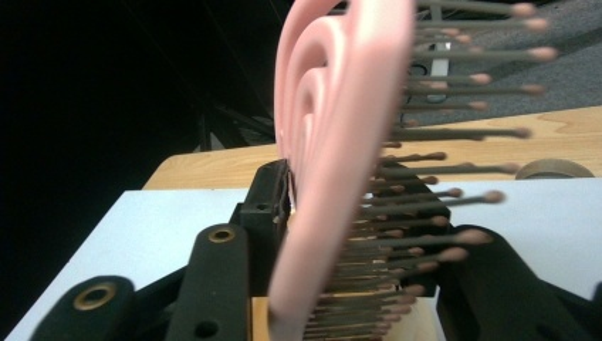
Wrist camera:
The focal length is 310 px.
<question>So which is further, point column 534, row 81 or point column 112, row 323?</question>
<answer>Point column 534, row 81</answer>
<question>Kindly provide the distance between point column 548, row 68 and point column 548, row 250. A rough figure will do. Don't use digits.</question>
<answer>One hundred thirty centimetres</answer>
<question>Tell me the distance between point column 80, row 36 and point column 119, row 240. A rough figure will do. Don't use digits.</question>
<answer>Ninety-nine centimetres</answer>
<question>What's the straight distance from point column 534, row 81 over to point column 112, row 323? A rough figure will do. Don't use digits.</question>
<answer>One hundred forty-five centimetres</answer>
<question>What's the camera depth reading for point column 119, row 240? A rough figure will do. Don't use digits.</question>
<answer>Forty-one centimetres</answer>
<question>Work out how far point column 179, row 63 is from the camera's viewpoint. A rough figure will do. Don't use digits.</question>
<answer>One hundred twenty-six centimetres</answer>
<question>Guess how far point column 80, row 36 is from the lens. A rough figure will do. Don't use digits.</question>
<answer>One hundred five centimetres</answer>
